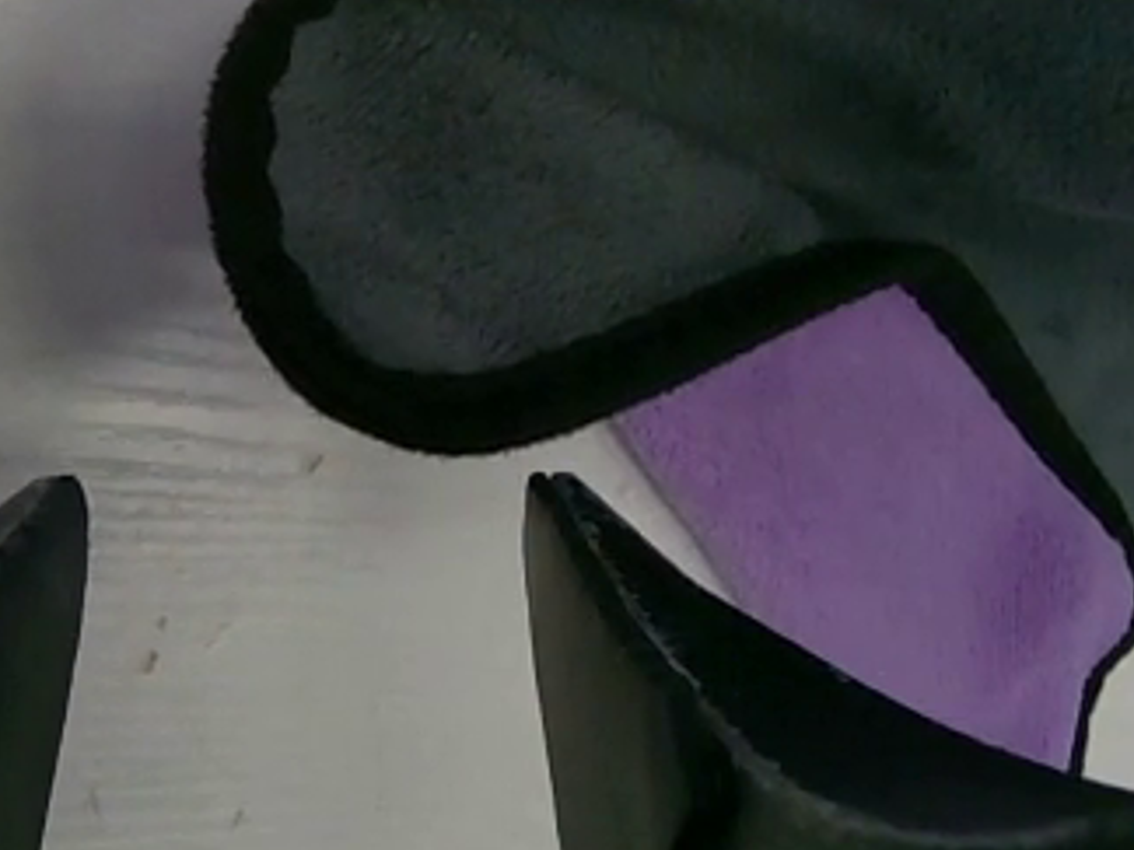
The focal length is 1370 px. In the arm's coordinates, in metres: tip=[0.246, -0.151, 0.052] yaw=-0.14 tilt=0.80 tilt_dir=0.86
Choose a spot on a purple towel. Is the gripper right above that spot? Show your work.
Purple towel: at (862, 498)
Where the gripper would land: (162, 393)
Offset right in the picture: about 0.133 m
Offset up in the picture: about -0.037 m
Picture right, in the arm's axes = (cos(yaw), sin(yaw)) = (cos(-0.14), sin(-0.14)) = (0.990, -0.140)
Picture up, in the arm's axes = (-sin(yaw), cos(yaw)) = (0.140, 0.990)
Move = offset right * picture right + offset up * picture up = 0.133 * (0.990, -0.140) + (-0.037) * (0.140, 0.990) = (0.126, -0.055) m
Target = tip + move = (0.246, -0.151) + (0.126, -0.055) = (0.372, -0.206) m
Distance to move = sqrt(0.126^2 + (-0.055)^2) = 0.137 m
Lined up (within 0.02 m)? 0.137 >= 0.02, so no
